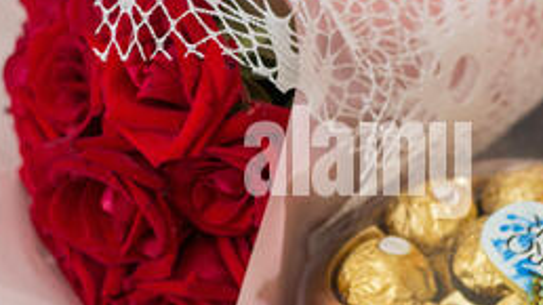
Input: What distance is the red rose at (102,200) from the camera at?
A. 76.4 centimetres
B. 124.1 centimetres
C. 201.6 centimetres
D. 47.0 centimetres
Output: D
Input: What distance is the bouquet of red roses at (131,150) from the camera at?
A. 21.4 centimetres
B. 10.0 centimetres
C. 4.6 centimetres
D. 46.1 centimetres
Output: D
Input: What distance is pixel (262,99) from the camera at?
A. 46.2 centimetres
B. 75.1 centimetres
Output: A
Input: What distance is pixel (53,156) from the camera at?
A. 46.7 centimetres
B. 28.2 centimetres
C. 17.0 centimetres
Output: A
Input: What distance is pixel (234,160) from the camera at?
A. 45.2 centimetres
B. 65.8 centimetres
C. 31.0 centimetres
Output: A
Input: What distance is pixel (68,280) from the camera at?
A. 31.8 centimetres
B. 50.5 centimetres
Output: B
